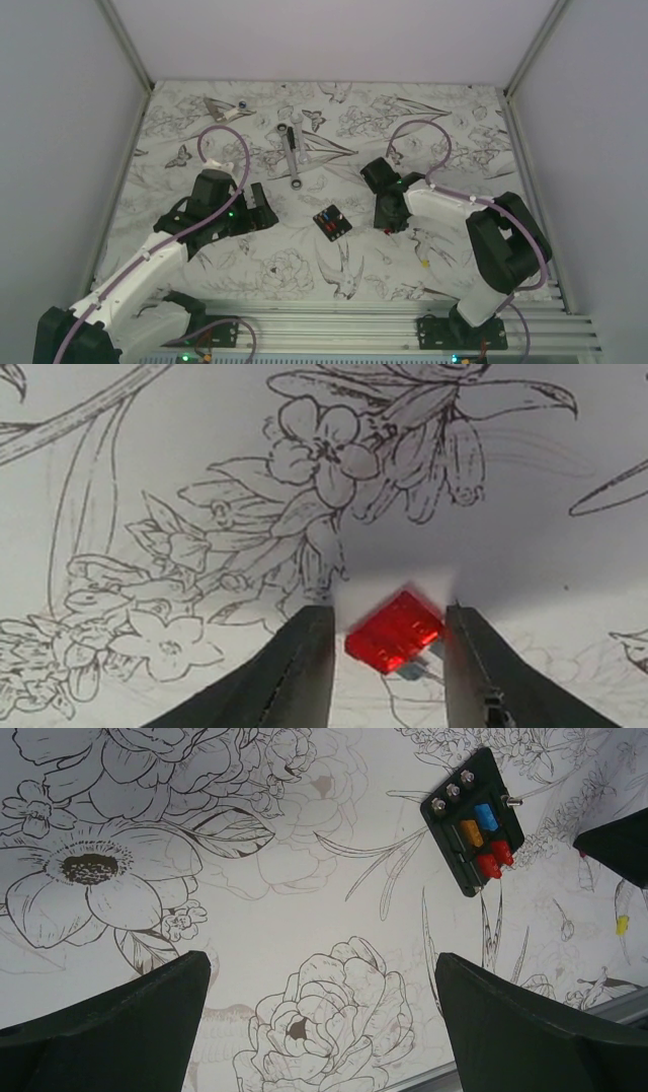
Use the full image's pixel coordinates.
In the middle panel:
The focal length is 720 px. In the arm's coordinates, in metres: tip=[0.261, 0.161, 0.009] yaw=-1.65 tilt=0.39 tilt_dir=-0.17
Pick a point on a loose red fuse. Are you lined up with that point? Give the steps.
Loose red fuse: pixel (394, 628)
Going straight down, the gripper lands at: (372, 616)
Offset right in the picture: about 0.004 m
Offset up in the picture: about -0.003 m
Picture right, in the arm's axes = (cos(yaw), sin(yaw)) = (cos(-1.65), sin(-1.65)) = (-0.079, -0.997)
Picture up, in the arm's axes = (-sin(yaw), cos(yaw)) = (0.997, -0.079)
Move = offset right * picture right + offset up * picture up = 0.004 * (-0.079, -0.997) + (-0.003) * (0.997, -0.079) = (-0.003, -0.004) m
Goal = tip + move = (0.261, 0.161) + (-0.003, -0.004) = (0.258, 0.157) m
Distance to move = sqrt((-0.003)^2 + (-0.004)^2) = 0.005 m
Lined up (within 0.02 m)? 0.005 < 0.02, so yes
